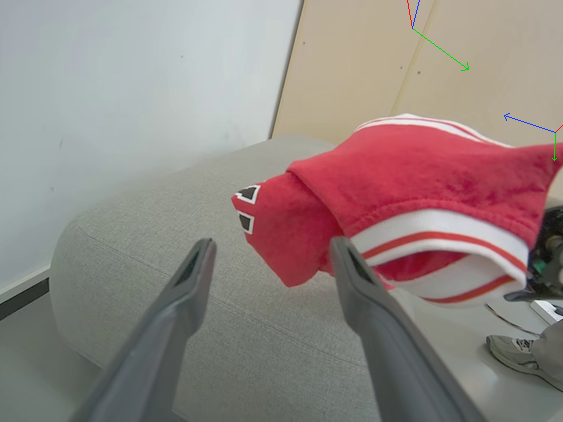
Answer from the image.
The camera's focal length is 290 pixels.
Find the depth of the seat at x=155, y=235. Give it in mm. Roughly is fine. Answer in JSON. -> {"value_mm": 401}
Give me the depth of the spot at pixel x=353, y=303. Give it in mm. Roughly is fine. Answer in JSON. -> {"value_mm": 84}
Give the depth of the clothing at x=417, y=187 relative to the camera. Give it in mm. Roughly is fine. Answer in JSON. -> {"value_mm": 147}
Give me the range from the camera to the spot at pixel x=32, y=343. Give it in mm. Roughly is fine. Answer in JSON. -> {"value_mm": 528}
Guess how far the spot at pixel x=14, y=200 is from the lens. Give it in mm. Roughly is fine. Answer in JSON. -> {"value_mm": 510}
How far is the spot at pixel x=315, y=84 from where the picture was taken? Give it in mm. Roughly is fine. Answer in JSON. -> {"value_mm": 1514}
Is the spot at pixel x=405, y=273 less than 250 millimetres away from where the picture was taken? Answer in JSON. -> {"value": true}
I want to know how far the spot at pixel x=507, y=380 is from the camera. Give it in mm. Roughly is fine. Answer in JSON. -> {"value_mm": 793}
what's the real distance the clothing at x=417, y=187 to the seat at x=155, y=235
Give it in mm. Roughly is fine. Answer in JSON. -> {"value_mm": 359}
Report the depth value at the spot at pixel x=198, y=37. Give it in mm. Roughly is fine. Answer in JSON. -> {"value_mm": 836}
